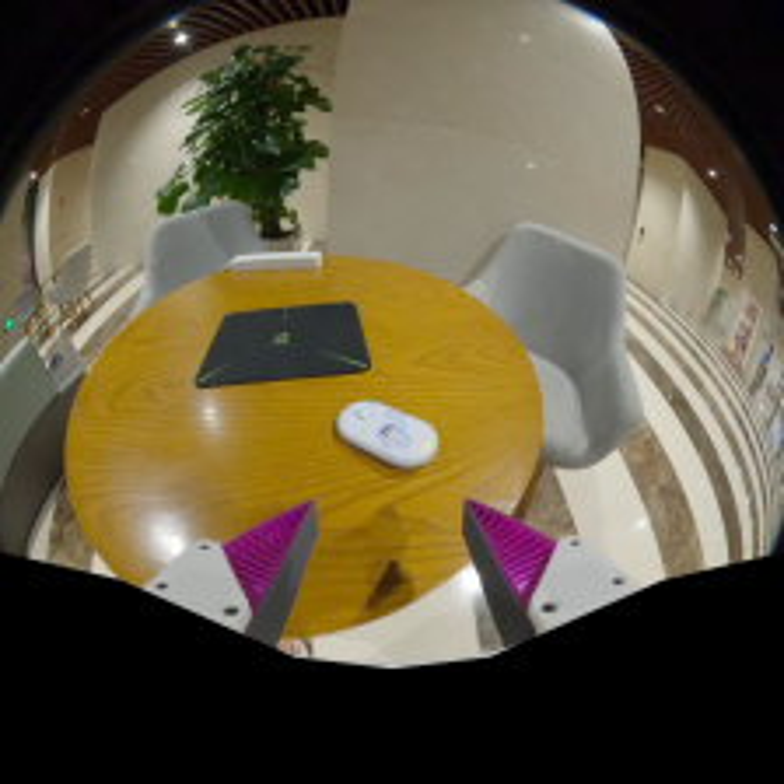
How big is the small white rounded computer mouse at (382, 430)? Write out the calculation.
True span ≈ 10.7 cm
Opposite edges: (343, 411), (433, 456)
Span in the image = √((433 − 343)² + (456 − 411)²) = 101 px
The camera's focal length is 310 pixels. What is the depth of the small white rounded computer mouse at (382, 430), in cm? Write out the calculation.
Depth = focal length × true span ÷ span in the image = 310 × 10.7 ÷ 101 = 32.8 cm
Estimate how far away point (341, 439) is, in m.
0.322
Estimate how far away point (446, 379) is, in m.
0.405
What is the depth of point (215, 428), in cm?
31.3
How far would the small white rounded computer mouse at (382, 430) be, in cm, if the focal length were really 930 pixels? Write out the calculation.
Depth = focal length × true span ÷ span in the image = 930 × 10.7 ÷ 101 = 98.5 cm
